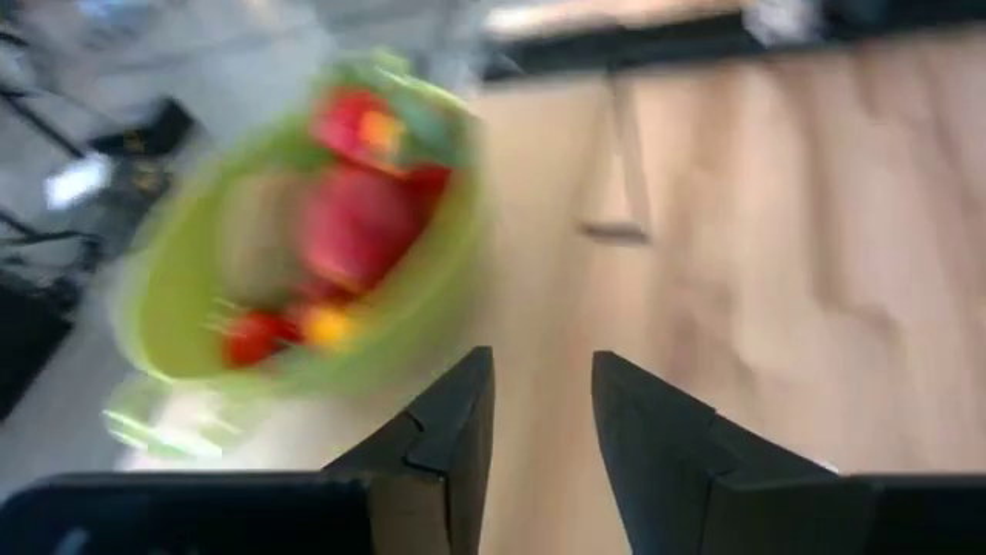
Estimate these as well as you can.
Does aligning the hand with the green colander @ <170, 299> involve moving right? No
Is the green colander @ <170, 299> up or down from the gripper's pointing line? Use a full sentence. In the gripper frame, pointing straight at the green colander @ <170, 299> requires the gripper to move down.
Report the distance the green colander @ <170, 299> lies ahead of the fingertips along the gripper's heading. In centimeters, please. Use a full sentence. Only counting the approach direction, the green colander @ <170, 299> is forward of the fingertip plane by 9.3 cm.
